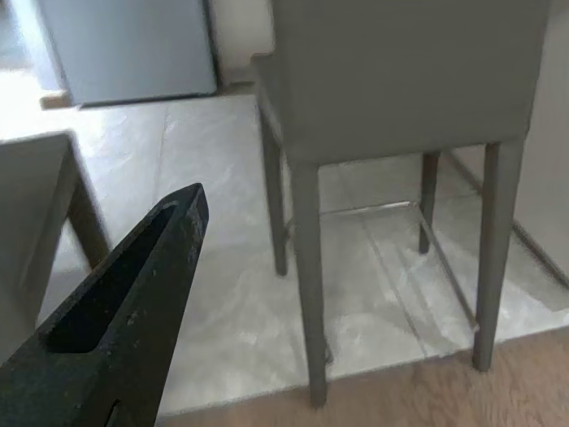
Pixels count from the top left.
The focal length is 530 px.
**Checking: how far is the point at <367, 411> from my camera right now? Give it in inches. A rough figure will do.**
About 39 inches.

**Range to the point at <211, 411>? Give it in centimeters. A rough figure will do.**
It's about 104 centimeters away.

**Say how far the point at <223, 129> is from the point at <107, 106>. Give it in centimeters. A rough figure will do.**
Approximately 58 centimeters.

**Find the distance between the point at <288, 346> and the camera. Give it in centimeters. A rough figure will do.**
That's 115 centimeters.

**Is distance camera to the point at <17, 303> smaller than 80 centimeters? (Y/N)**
Y

